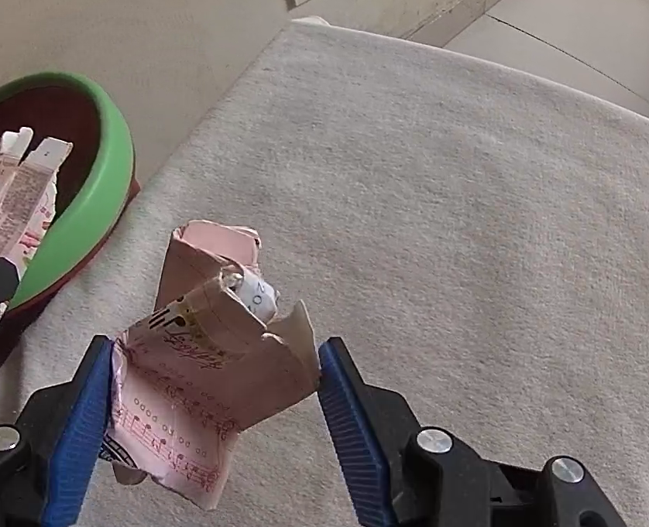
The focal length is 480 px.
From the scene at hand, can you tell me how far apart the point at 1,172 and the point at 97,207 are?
0.104 metres

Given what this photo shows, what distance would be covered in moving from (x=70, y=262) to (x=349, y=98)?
0.216m

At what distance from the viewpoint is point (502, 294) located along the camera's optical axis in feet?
0.781

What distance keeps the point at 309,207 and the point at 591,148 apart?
0.661 ft

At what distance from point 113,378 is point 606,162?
314 millimetres

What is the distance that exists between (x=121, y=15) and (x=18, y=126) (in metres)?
0.207

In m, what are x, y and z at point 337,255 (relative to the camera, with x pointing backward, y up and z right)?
(-0.258, 0.004, 0.007)

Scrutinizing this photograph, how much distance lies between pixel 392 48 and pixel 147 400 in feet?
1.084

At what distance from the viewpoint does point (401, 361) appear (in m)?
0.226

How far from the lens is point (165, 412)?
109 millimetres

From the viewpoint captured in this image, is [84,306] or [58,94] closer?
[84,306]

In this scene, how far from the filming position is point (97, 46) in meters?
0.469

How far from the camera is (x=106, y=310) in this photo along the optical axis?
0.245 meters

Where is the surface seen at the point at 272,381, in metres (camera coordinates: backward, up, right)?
(-0.113, -0.029, -0.012)

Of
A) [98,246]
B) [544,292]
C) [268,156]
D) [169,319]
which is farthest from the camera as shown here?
[268,156]

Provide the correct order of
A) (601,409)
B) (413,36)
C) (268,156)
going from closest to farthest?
1. (601,409)
2. (268,156)
3. (413,36)

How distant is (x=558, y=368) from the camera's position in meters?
0.216

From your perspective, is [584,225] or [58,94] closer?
[584,225]

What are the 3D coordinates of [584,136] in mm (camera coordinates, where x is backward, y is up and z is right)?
(-290, 82, 187)

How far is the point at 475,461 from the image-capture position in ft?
0.250

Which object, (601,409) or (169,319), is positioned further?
(601,409)

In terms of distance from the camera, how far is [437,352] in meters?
0.227

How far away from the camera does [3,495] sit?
0.185 feet
